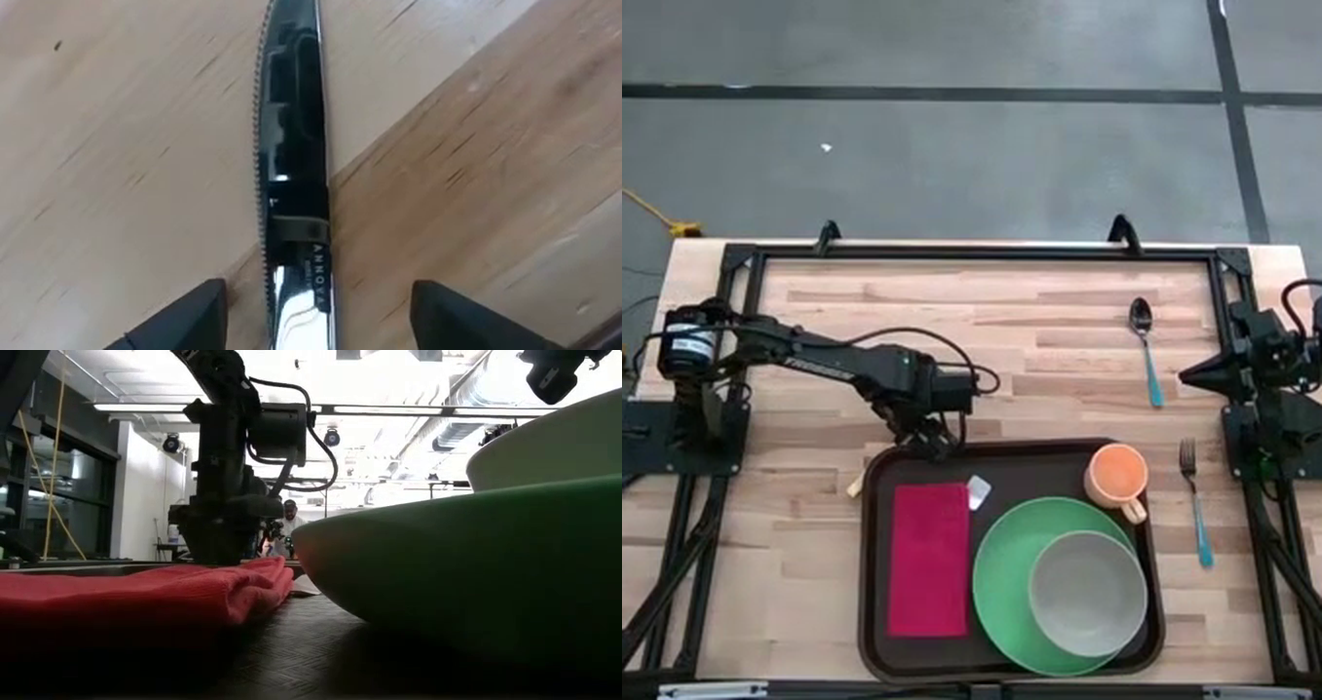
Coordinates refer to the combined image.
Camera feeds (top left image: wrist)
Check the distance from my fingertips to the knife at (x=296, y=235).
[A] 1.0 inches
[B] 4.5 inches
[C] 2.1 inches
[A]

